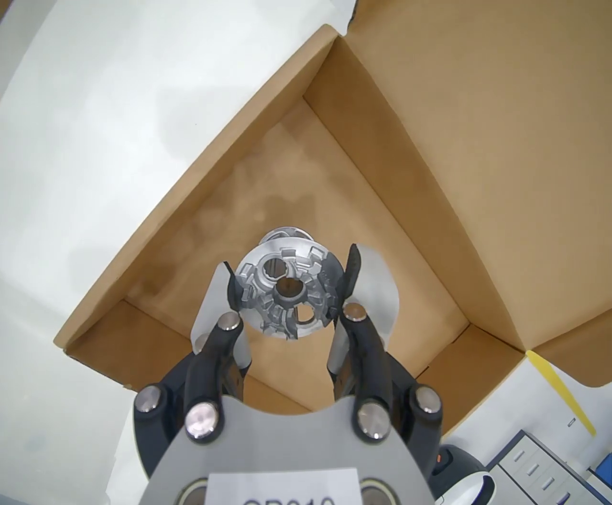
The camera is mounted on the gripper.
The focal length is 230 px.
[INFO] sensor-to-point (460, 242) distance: 15 cm
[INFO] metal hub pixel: (281, 296)
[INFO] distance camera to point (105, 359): 14 cm
